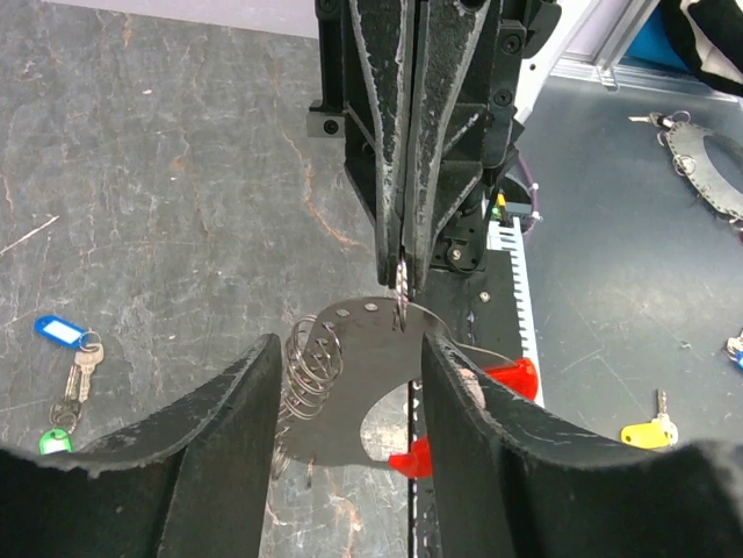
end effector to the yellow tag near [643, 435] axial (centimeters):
10.3
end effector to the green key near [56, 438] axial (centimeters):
8.1
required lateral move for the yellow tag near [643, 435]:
right
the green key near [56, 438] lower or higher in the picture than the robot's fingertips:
lower
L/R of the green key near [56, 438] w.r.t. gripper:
left
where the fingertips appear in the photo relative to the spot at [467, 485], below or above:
above
